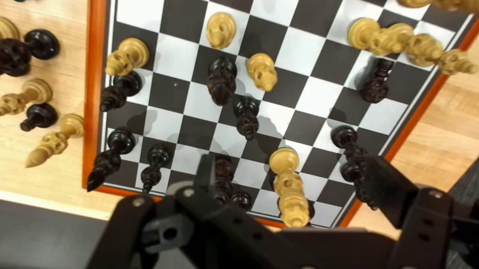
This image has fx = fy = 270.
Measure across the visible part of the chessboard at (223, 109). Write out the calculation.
Actual span ≈ 37.9 cm
Opposite edges: (85, 106), (420, 115)
Span in the image = √((420 − 85)² + (115 − 106)²) = 335 px
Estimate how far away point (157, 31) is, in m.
0.27
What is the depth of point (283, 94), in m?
0.30
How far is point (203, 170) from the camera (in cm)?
13.6
